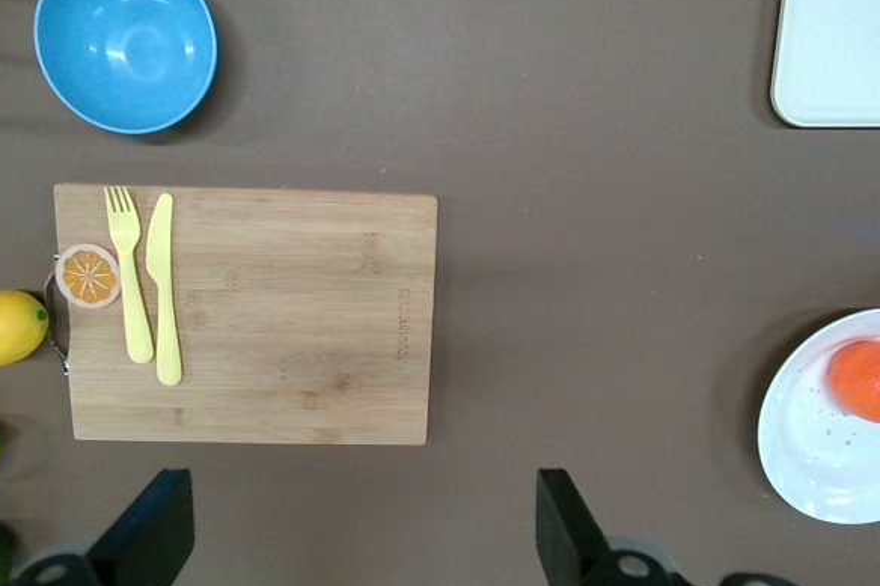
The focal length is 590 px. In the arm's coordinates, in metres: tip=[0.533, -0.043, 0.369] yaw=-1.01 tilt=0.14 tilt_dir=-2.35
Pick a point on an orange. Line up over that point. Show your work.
Orange: at (88, 270)
Going straight down, the gripper lands at: (377, 239)
Gap right in the image ≈ -0.250 m
Gap up in the image ≈ -0.018 m
Image right, in the arm's axes = (cos(yaw), sin(yaw)) = (cos(-1.01), sin(-1.01)) = (0.532, -0.847)
Image up, in the arm's axes = (-sin(yaw), cos(yaw)) = (0.847, 0.532)
Move = gap right · image right + gap up · image up = -0.250 · (0.532, -0.847) + (-0.018) · (0.847, 0.532) = (-0.148, 0.202) m
New position = tip + move = (0.533, -0.043) + (-0.148, 0.202) = (0.385, 0.159) m
Distance to move = √((-0.148)² + 0.202²) = 0.250 m
Lined up already (within 0.02 m)? 0.250 ≥ 0.02, so no
